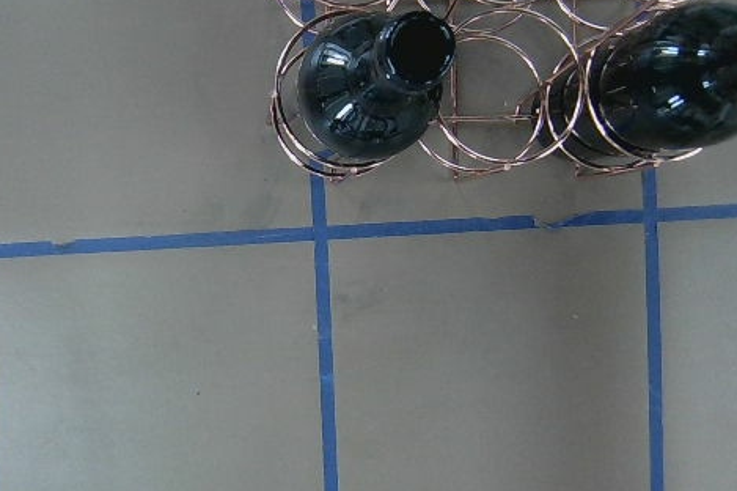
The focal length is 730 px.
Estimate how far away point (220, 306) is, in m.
0.52
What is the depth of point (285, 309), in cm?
52.3
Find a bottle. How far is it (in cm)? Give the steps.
Position in the image: (360, 109)
Edge pixels: (374, 13), (380, 161)
Size in the image = sqrt((380 - 374)^2 + (161 - 13)^2) = 148 px
Real size: about 7.0 cm
Distance from the camera = focal length * real size / size in the image = 730 * 7.0 / 148 = 34.5 cm
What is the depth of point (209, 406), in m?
0.53
